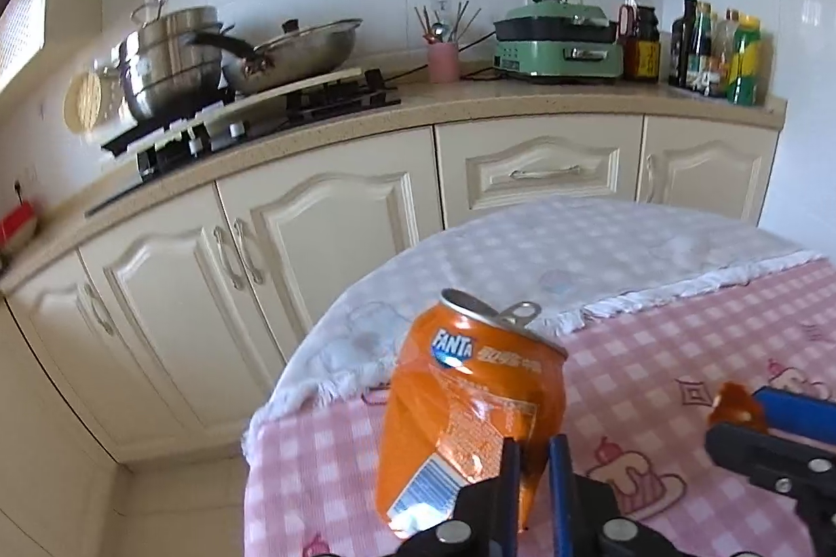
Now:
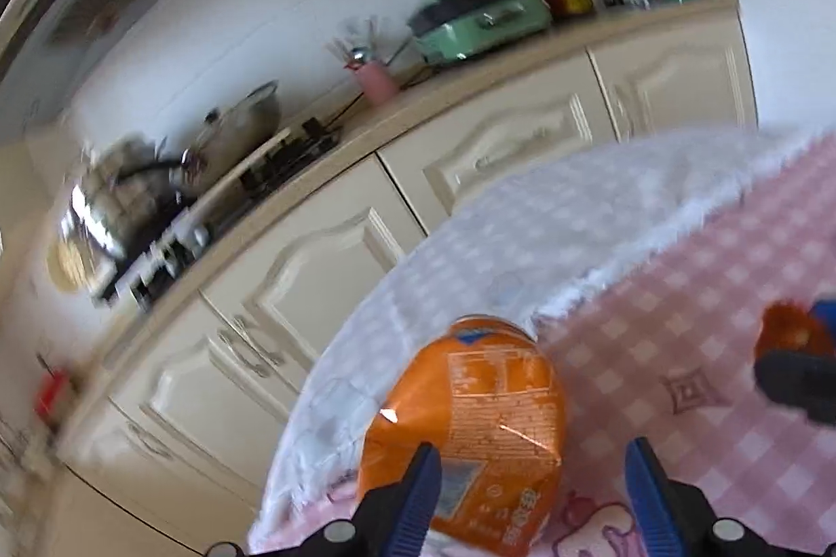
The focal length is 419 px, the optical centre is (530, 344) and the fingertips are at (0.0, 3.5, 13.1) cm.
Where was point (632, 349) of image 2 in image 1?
[656, 356]
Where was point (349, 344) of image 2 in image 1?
[394, 279]
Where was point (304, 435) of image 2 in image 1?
[337, 340]
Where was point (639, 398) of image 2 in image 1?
[659, 389]
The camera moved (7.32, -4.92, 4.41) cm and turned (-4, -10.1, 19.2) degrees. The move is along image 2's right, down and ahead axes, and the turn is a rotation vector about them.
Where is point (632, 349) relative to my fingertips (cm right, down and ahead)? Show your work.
Same point in image 1: (656, 356)
Lens distortion: small
Corrected for the turn = (656, 356) rotated by (4, 10.1, -19.2) degrees = (733, 269)
Disparity in x = 733 - 632 = 101 px
Pixels from centre = 733 - 530 = 203 px
Depth = (focal length * move right - pixels from centre * move ahead) / disparity = (419 * 7.32 - 203 * 4.41) / 101 = (3067.08 - 895.23) / 101 = 2171.85 / 101 = 21.5 cm
Right of the camera = (x - centre x) * depth / focal length = (632 - 530) * 21.5 / 419 = 5.2 cm
Down from the camera = (y - centre y) * depth / focal length = (349 - 344) * 21.5 / 419 = 0.3 cm
Offset = (right, down, depth) - fingertips = (5.2, 0.3, 21.5) - (0.0, 3.5, 13.1) = (5.2, -3.2, 8.4) cm
Between the fingers? no
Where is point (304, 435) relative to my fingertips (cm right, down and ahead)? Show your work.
Same point in image 1: (337, 340)
Lens distortion: too large to triangulate
Depth ≈ 25.9 cm
Right of the camera ≈ -16.0 cm
Down from the camera ≈ 6.4 cm
Offset = (right, down, depth) - fingertips = (-16.0, 6.4, 25.9) - (0.0, 3.5, 13.1) = (-16.0, 2.9, 12.8) cm
Between the fingers? no
